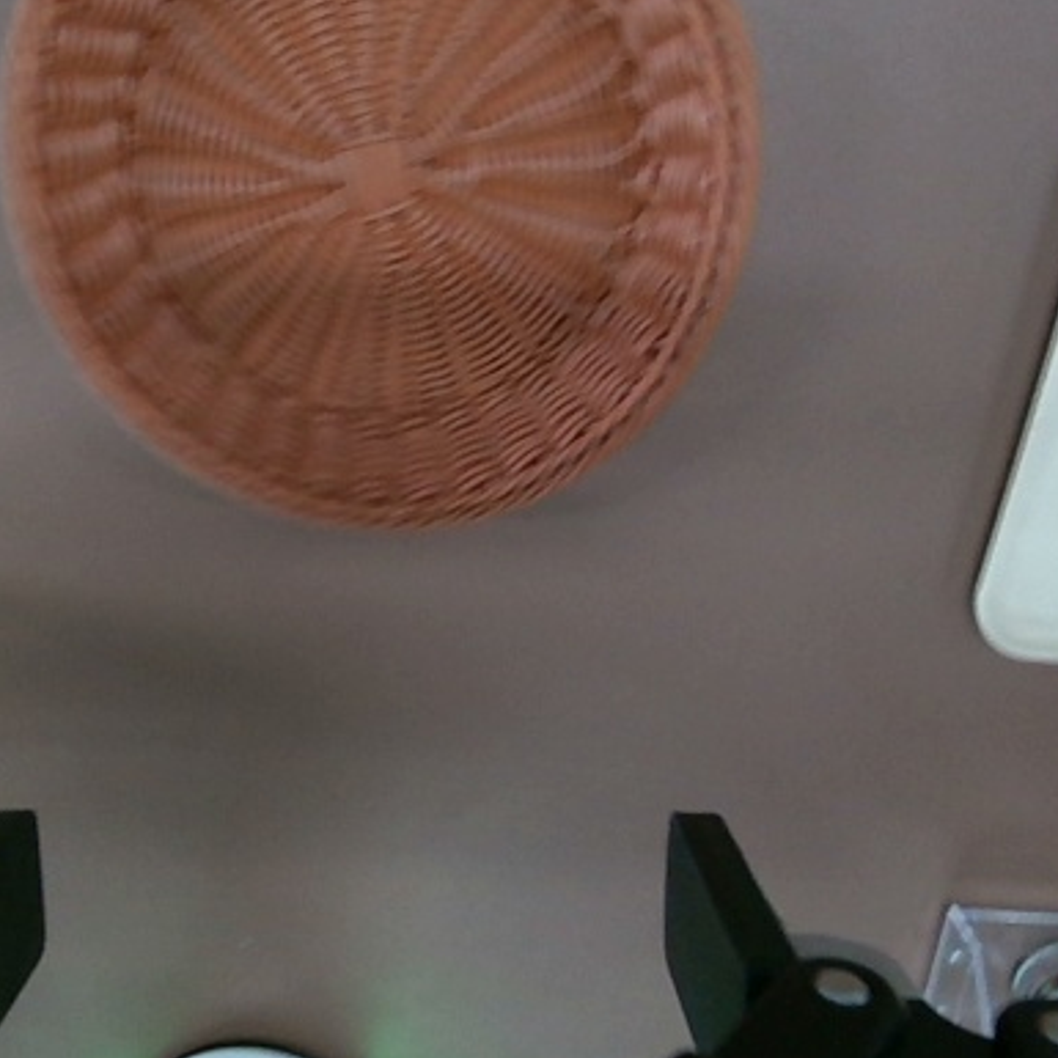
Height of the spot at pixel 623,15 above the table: 2.2 centimeters.
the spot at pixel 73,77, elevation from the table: 3.5 centimeters.
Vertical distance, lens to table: 48.0 centimeters.
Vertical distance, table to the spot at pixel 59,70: 4.0 centimeters.
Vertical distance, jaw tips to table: 34.8 centimeters.
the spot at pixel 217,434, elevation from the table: 3.9 centimeters.
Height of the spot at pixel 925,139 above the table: 0.0 centimeters.
